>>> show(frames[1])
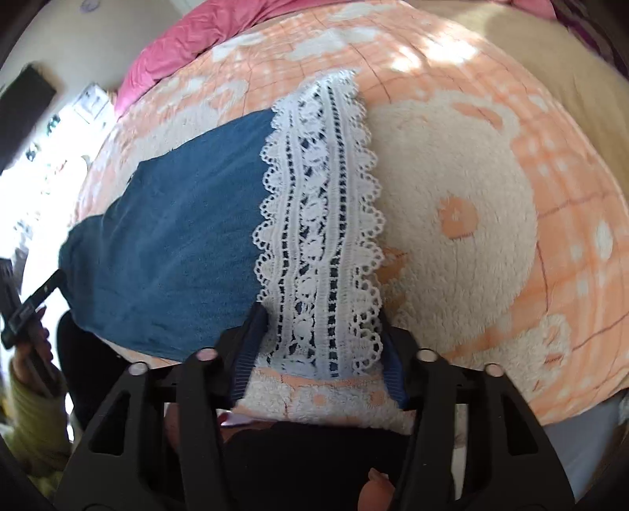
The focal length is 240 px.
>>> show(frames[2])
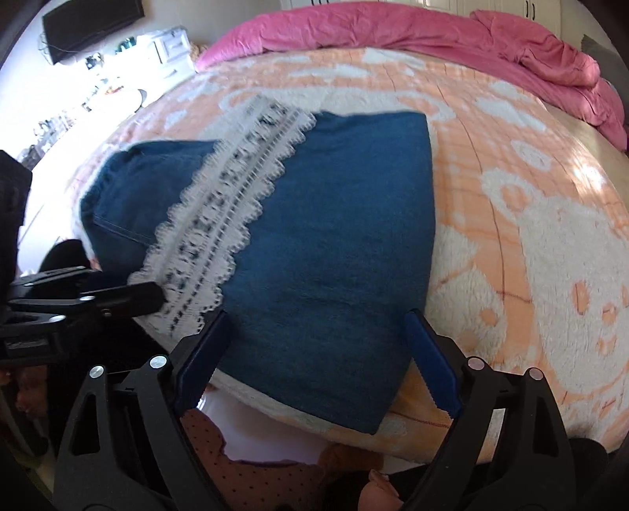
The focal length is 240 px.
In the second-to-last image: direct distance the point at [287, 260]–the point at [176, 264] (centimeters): 10
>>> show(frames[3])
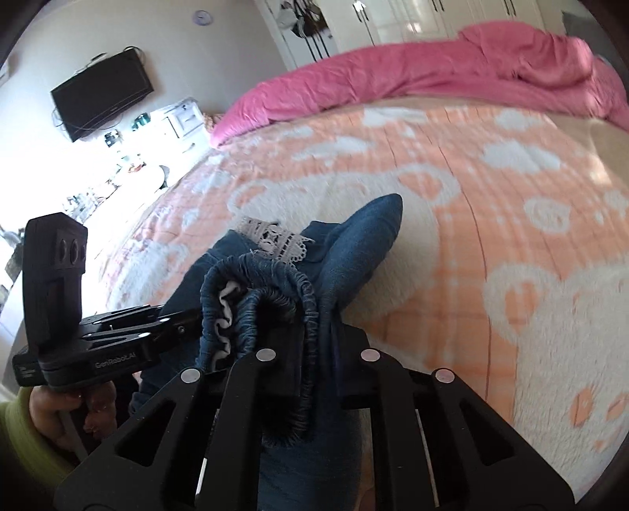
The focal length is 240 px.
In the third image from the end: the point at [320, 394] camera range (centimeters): 11
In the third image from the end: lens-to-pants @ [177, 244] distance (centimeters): 17
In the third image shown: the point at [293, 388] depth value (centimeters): 7
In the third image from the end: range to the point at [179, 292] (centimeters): 16
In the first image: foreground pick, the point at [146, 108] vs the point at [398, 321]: point at [398, 321]
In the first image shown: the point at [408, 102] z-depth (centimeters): 16
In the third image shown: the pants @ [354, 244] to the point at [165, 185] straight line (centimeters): 161
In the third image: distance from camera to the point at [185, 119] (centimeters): 137
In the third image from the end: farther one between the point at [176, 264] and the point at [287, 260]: point at [176, 264]
